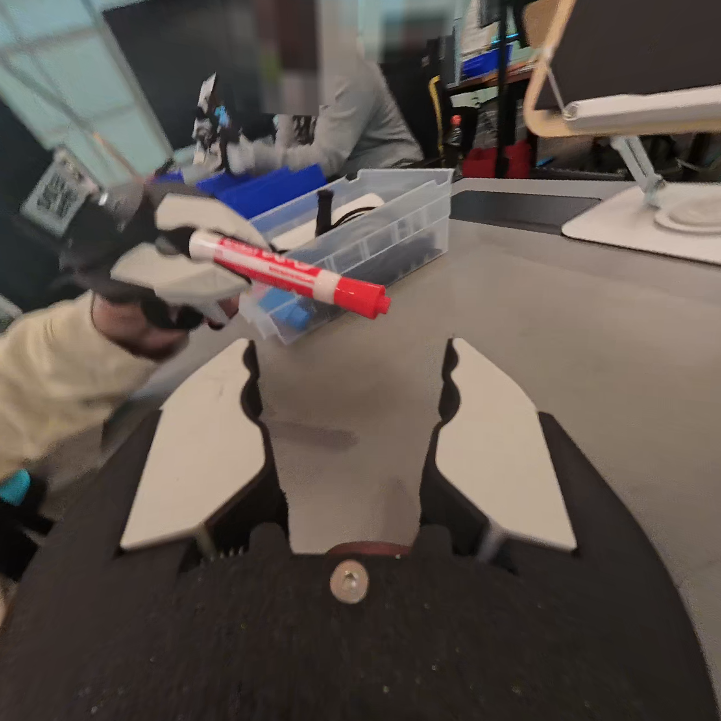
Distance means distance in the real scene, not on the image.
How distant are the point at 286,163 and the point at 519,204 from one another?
0.820 m

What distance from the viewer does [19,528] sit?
37.6 centimetres

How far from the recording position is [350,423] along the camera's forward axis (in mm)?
266

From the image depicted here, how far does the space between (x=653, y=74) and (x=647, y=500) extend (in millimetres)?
326

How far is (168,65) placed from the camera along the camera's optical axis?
2697mm

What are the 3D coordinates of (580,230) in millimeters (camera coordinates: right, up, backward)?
(268, 159, -394)

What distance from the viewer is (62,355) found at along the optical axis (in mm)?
282

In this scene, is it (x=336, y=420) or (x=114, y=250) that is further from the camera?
(x=336, y=420)

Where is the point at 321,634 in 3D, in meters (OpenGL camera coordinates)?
(-0.005, -0.038, -0.043)

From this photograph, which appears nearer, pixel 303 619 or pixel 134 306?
pixel 303 619

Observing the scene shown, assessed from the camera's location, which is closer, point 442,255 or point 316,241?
point 316,241

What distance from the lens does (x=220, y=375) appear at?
99mm

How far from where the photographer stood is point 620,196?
43.2 cm

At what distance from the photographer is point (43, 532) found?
525mm

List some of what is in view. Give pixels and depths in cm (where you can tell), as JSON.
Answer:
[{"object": "marker", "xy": [287, 272], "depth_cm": 17.0}, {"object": "clear plastic tray", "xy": [385, 229]}]

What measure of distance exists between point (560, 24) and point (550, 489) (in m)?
0.466

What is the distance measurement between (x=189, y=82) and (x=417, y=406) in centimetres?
391.4

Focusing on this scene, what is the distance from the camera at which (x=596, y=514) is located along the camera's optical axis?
64 mm
